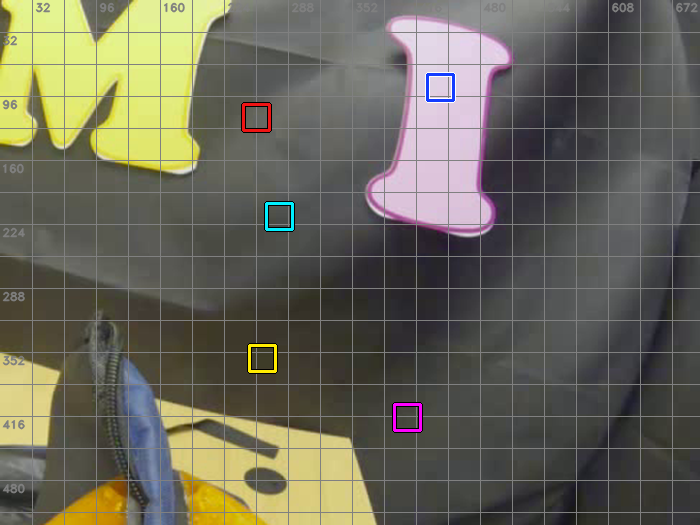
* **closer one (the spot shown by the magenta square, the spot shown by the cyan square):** The spot shown by the cyan square
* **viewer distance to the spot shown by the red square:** 55 centimeters
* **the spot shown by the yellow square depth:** 61 centimeters
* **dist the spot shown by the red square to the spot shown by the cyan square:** 14 centimeters
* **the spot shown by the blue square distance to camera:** 54 centimeters
